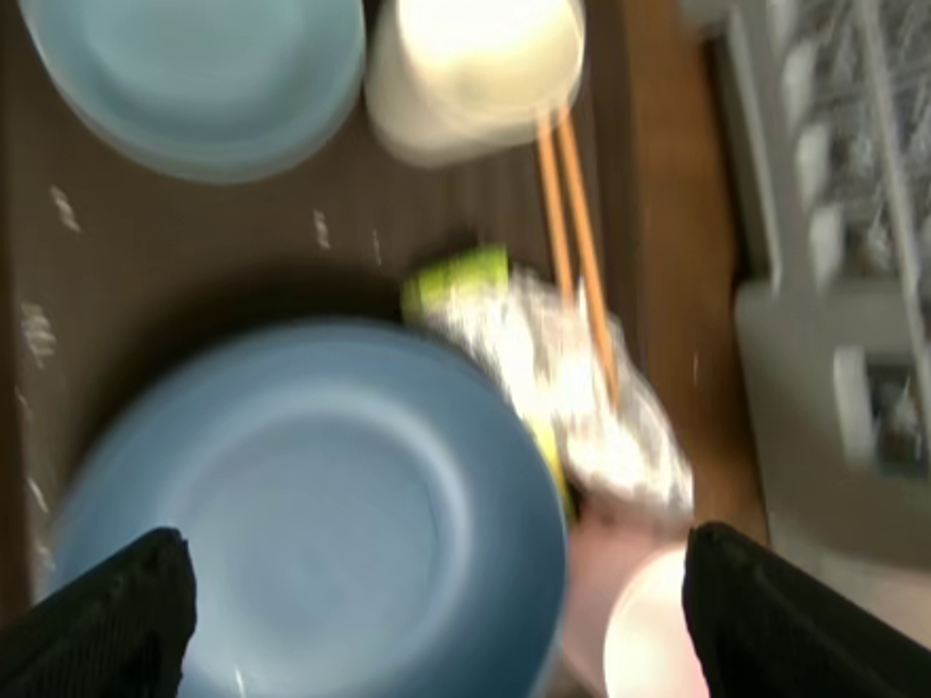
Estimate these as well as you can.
Input: Along the hand's own axes, what displacement gets it to the light-blue bowl @ (x=199, y=30)? Use millimeters.
Output: Left: 98 mm; up: 54 mm; forward: 243 mm.
